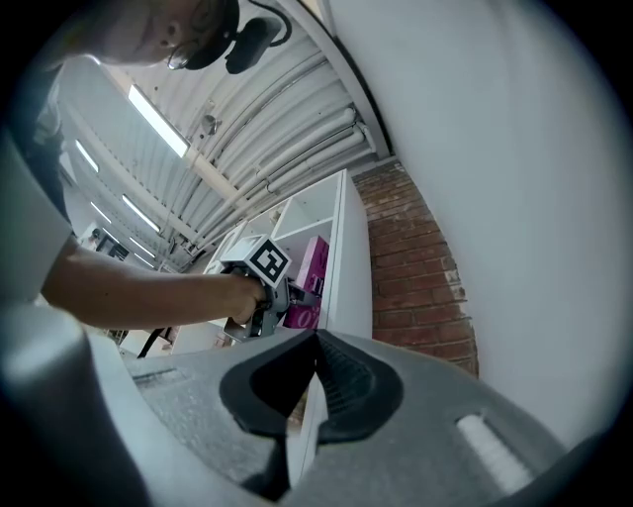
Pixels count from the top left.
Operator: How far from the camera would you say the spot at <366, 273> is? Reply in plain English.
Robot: The estimated depth of the spot at <366, 273> from the camera is 47.0 cm.
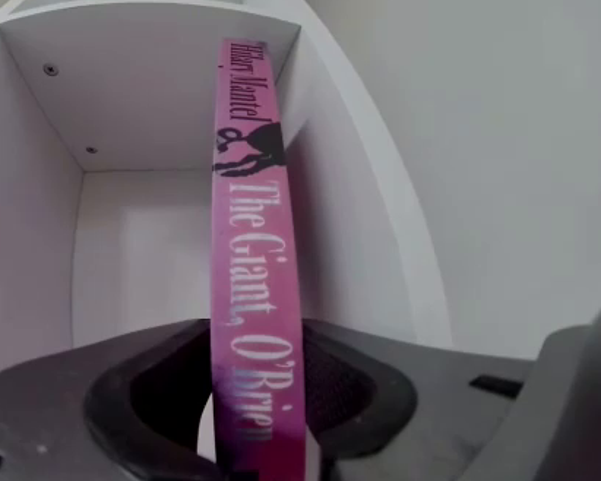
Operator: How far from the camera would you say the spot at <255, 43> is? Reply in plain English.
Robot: The estimated depth of the spot at <255, 43> from the camera is 10.9 cm.
